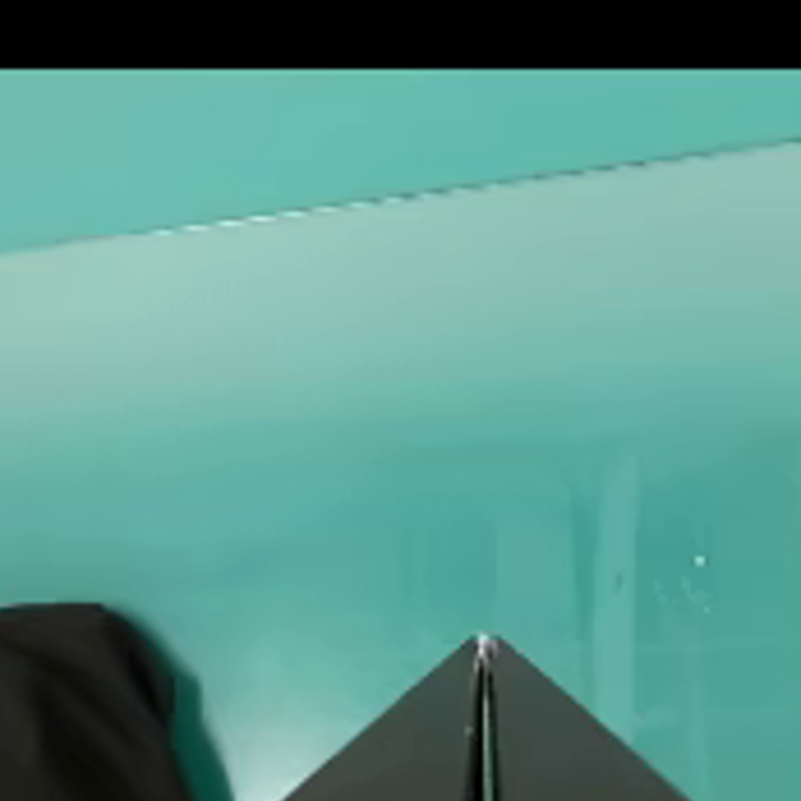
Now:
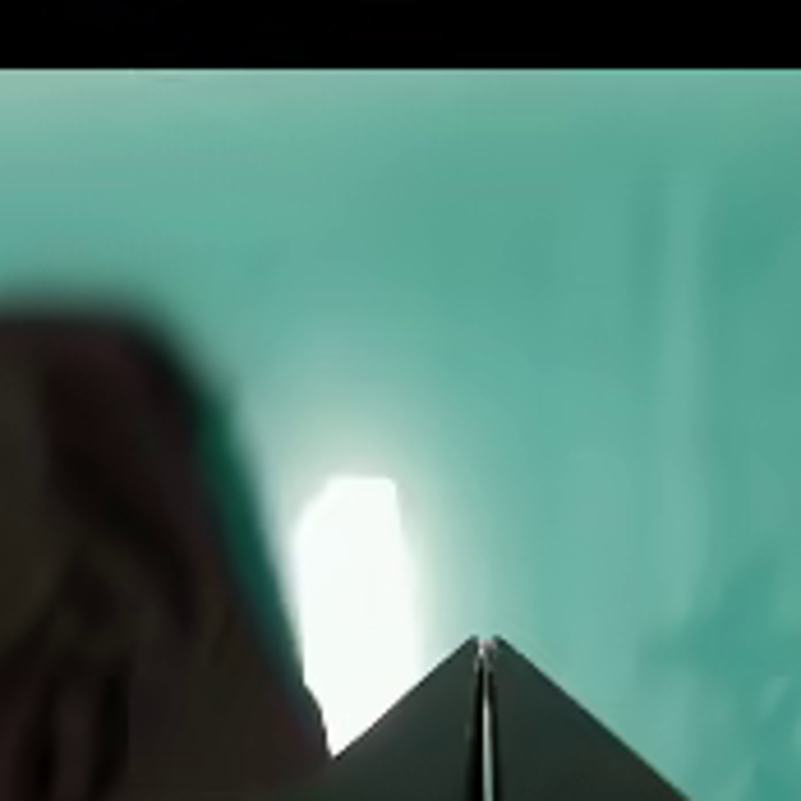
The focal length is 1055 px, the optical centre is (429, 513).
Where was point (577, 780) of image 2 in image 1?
on the gripper
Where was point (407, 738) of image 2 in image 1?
on the gripper
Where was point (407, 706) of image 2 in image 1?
on the gripper
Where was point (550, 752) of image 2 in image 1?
on the gripper
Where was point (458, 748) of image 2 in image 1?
on the gripper
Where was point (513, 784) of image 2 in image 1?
on the gripper
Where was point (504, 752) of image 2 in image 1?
on the gripper
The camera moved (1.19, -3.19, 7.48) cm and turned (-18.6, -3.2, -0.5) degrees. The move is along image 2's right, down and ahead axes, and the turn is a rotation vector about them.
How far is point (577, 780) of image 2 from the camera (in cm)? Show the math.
Match in image 1: it moves with the camera, so can't triangulate
Estimated depth ≈ 11.4 cm
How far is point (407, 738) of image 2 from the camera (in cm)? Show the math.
Match in image 1: it moves with the camera, so can't triangulate
Estimated depth ≈ 12.6 cm
